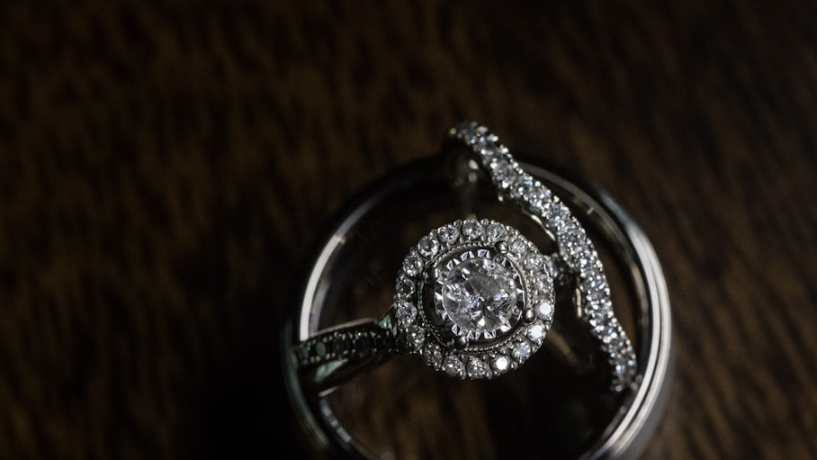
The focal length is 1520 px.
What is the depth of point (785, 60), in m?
0.103
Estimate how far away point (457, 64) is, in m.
0.107
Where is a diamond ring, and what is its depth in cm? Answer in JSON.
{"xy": [482, 287], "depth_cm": 8.3}
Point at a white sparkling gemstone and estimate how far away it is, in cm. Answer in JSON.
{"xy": [481, 296], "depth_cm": 8.2}
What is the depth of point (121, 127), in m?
0.108
